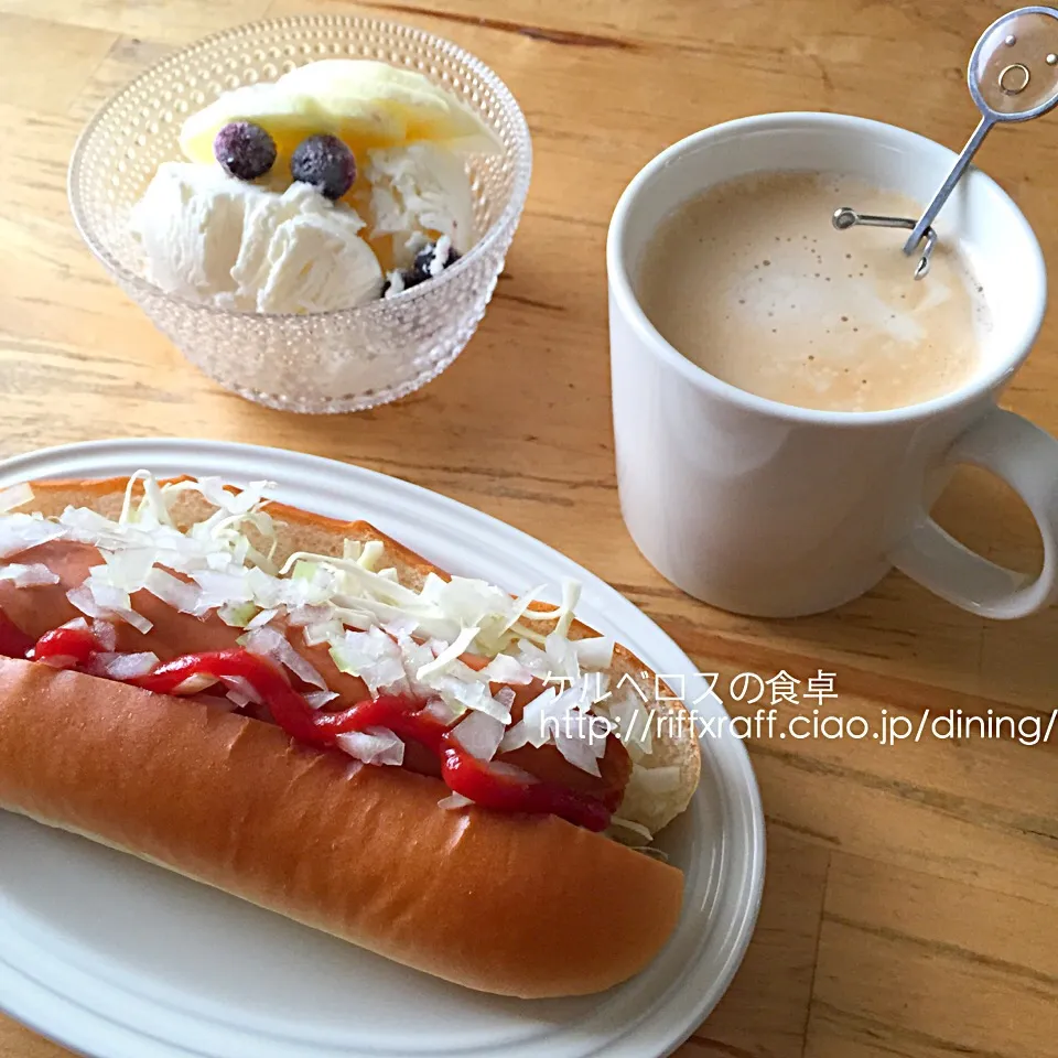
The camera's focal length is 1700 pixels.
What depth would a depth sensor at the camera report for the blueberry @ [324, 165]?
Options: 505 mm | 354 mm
354 mm
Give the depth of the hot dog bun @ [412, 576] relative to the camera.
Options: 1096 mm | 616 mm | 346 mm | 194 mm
346 mm
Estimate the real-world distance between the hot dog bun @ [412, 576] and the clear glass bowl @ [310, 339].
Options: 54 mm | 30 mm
54 mm
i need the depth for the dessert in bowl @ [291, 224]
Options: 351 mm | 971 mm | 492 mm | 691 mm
351 mm
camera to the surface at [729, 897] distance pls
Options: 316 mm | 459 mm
316 mm
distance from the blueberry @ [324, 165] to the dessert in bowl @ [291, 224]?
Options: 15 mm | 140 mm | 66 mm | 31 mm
15 mm
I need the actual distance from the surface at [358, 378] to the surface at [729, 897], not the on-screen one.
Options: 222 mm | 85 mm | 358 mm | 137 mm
137 mm
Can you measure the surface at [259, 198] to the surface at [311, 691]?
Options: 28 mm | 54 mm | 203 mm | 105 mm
105 mm
